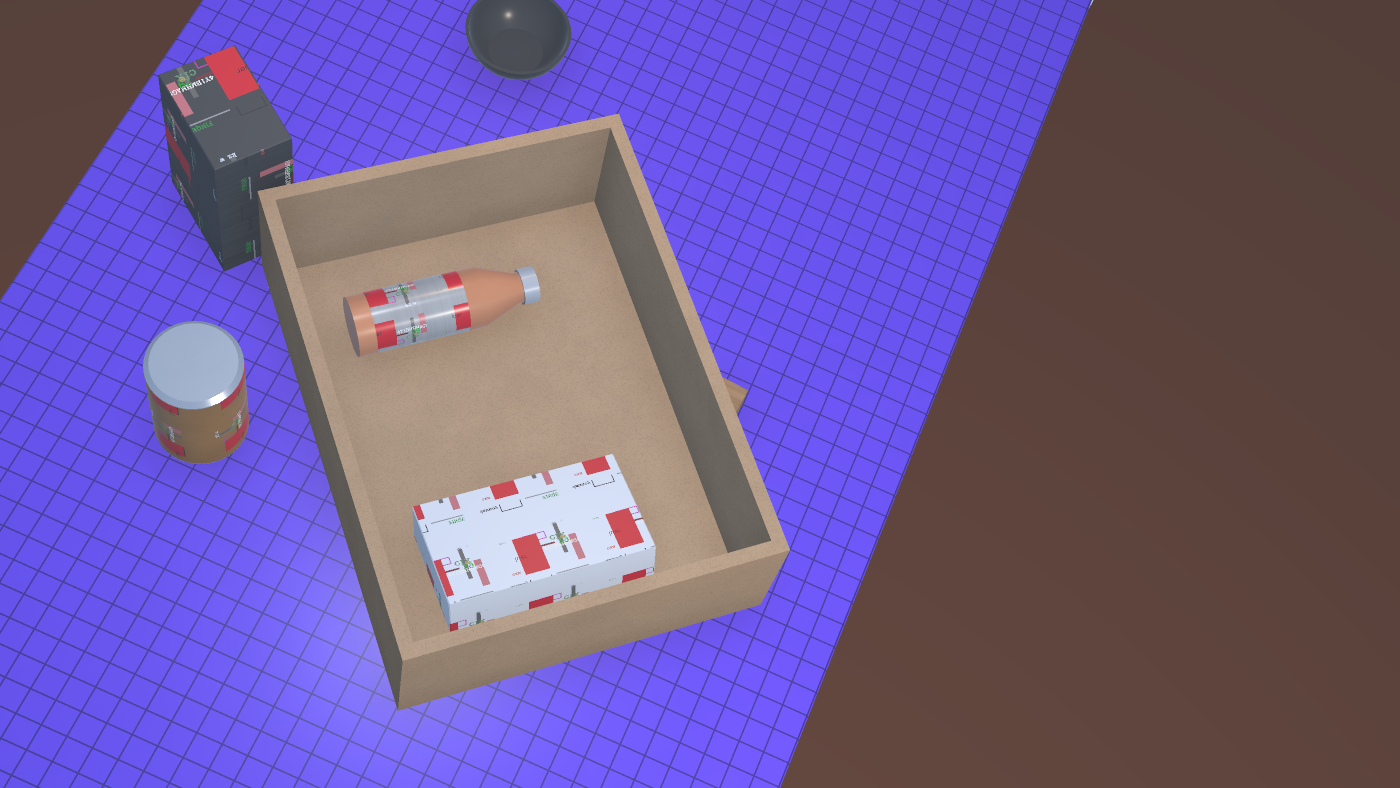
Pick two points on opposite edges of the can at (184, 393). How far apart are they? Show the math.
True size ~ 7.1 cm
Endpoints: (148, 398), (245, 387)
Apparent size = sqrt((245 - 148)**2 + (398 - 387)**2) = 98 px
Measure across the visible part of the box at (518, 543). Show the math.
True size ~ 17.1 cm
Endpoints: (427, 570), (638, 510)
Apparent size = sqrt((638 - 427)**2 + (570 - 510)**2) = 219 px
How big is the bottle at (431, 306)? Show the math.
True size ~ 16.1 cm
Endpoints: (347, 327), (537, 282)
Apparent size = sqrt((537 - 347)**2 + (327 - 282)**2) = 195 px
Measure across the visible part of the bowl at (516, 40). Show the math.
True size ~ 9.1 cm
Endpoints: (467, 40), (570, 40)
Apparent size = 570 - 467 = 103 px
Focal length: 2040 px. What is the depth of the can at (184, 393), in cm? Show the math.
Depth = focal length * true size / apparent size = 2040 * 7.1 / 98 = 147.8 cm
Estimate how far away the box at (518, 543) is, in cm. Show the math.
Depth = focal length * true size / apparent size = 2040 * 17.1 / 219 = 159.3 cm
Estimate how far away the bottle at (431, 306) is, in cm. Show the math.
Depth = focal length * true size / apparent size = 2040 * 16.1 / 195 = 168.4 cm
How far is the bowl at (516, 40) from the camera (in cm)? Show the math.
Depth = focal length * true size / apparent size = 2040 * 9.1 / 103 = 180.2 cm
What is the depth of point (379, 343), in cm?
164.7
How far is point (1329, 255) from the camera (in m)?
3.034
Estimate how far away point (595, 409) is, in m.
1.689
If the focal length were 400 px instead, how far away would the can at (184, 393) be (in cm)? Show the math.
Depth = focal length * true size / apparent size = 400 * 7.1 / 98 = 29.0 cm
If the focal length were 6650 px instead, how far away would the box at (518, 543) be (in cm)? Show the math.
Depth = focal length * true size / apparent size = 6650 * 17.1 / 219 = 519.2 cm
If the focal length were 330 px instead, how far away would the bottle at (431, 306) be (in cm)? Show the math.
Depth = focal length * true size / apparent size = 330 * 16.1 / 195 = 27.2 cm
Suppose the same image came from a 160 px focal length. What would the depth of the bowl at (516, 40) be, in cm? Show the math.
Depth = focal length * true size / apparent size = 160 * 9.1 / 103 = 14.1 cm
